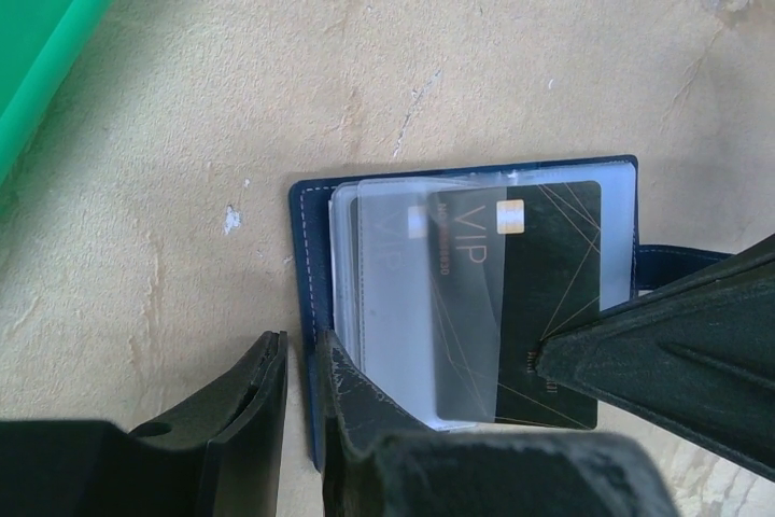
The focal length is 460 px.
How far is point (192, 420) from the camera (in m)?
0.08
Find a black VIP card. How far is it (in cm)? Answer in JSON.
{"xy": [513, 241], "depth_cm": 16.0}
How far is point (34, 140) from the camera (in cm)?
12.5
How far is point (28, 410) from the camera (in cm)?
13.2
